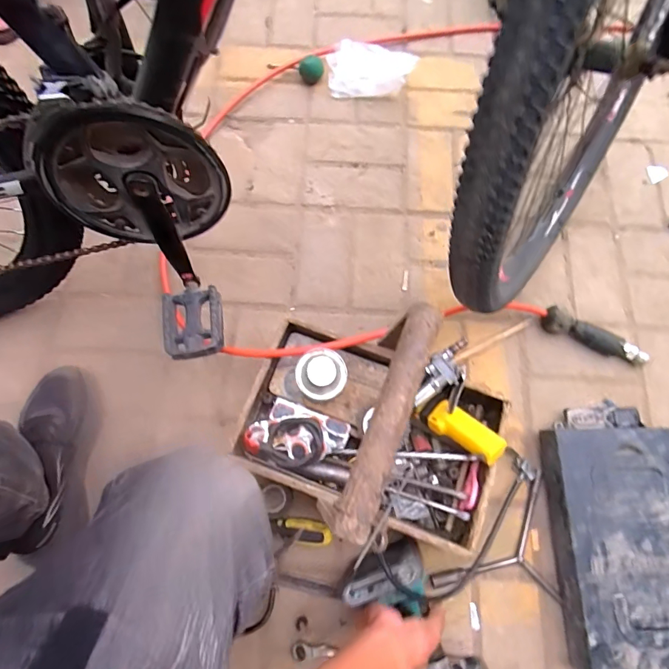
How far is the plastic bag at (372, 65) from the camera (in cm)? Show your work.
Opposite edges: (325, 59), (419, 59)
Real size ≈ 19.3 cm
Apparent size = 419 - 325 = 94 px
Focal length ≈ 410 px
Distance from the camera = focal length × real size / apparent size = 410 × 19.3 / 94 = 84.2 cm
